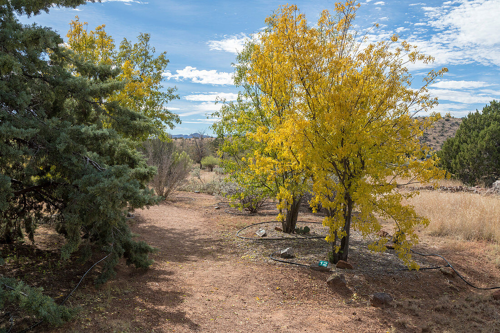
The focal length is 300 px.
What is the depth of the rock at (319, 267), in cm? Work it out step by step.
Opposite edges: (309, 267), (330, 267)
Real span ≈ 37.1 cm
Apparent span = 330 - 309 = 21 px
Distance from the camera = focal length * real span / apparent span = 300 * 37.1 / 21 = 530.0 cm
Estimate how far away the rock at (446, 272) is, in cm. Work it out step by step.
Opposite edges: (440, 268), (454, 275)
Real span ≈ 30.7 cm
Apparent span = sqrt((454 - 440)^2 + (275 - 268)^2) = 16 px
Distance from the camera = focal length * real span / apparent span = 300 * 30.7 / 16 = 575.6 cm
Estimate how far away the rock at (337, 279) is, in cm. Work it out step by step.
Opposite edges: (326, 281), (346, 281)
Real span ≈ 31.8 cm
Apparent span = 346 - 326 = 20 px
Distance from the camera = focal length * real span / apparent span = 300 * 31.8 / 20 = 477.0 cm
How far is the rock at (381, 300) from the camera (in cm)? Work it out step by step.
Opposite edges: (369, 299), (393, 299)
Real span ≈ 33.8 cm
Apparent span = 393 - 369 = 24 px
Distance from the camera = focal length * real span / apparent span = 300 * 33.8 / 24 = 422.5 cm
